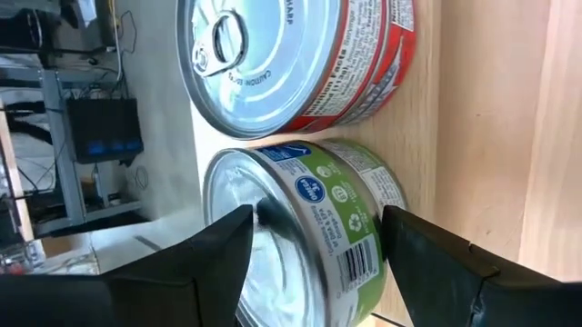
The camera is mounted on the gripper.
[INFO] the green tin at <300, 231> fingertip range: 0.7 in.
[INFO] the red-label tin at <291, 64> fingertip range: 2.2 in.
